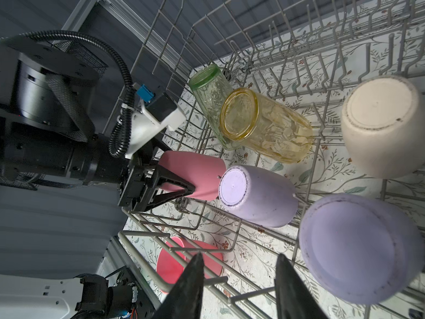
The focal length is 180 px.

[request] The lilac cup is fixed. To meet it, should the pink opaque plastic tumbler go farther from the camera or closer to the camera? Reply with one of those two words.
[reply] Closer
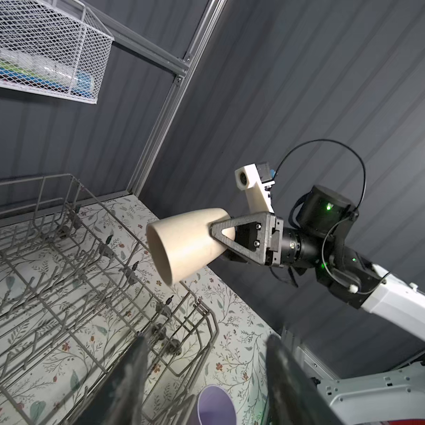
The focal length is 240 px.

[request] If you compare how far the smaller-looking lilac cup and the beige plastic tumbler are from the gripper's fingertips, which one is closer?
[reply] The beige plastic tumbler
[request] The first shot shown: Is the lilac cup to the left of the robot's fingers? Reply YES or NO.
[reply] NO
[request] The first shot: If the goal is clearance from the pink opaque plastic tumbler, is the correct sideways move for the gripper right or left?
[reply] Right
